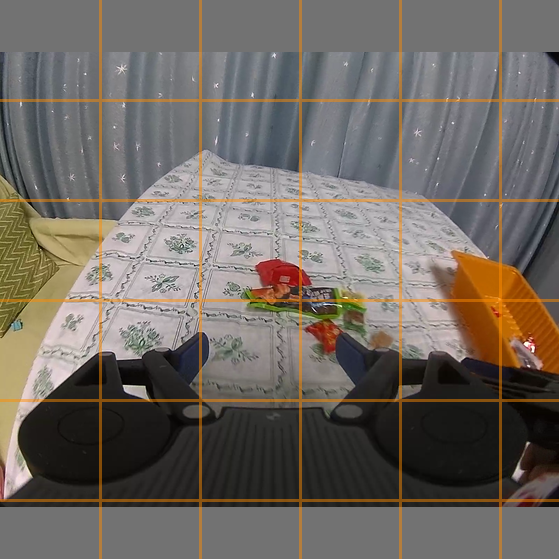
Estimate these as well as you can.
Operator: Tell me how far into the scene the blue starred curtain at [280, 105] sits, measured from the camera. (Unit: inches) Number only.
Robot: 26.9
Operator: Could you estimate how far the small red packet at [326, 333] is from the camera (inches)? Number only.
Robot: 10.8
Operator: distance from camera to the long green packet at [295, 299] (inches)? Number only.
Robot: 11.7
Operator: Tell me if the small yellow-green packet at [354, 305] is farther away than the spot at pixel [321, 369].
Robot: Yes
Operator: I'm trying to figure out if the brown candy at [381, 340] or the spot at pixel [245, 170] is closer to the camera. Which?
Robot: brown candy at [381, 340]
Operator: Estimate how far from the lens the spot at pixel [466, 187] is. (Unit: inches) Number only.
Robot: 31.8
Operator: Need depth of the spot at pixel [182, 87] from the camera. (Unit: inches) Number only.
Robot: 23.5
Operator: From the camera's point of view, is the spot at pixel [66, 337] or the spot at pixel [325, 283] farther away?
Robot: spot at pixel [325, 283]
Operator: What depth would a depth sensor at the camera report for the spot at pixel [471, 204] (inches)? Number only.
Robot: 32.0
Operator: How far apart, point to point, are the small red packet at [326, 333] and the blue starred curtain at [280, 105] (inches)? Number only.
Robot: 28.0
